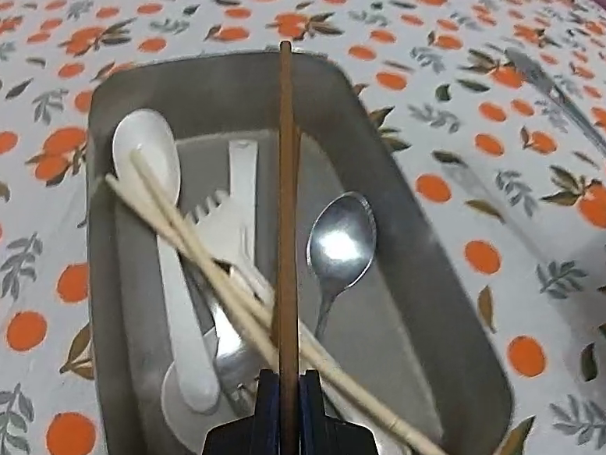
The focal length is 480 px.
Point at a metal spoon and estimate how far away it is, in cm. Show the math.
Pixel: (344, 232)
Edges: (309, 266), (370, 266)
Apparent size = 370 - 309 = 61 px
Actual size ≈ 2.7 cm
Depth = focal length · actual size / apparent size = 480 · 2.7 / 61 = 21.2 cm
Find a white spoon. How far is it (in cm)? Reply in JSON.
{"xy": [144, 130], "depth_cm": 22.6}
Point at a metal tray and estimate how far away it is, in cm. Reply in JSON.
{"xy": [405, 332], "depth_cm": 20.3}
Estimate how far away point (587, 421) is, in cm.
18.6
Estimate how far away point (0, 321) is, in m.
0.19
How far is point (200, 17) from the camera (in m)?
0.35
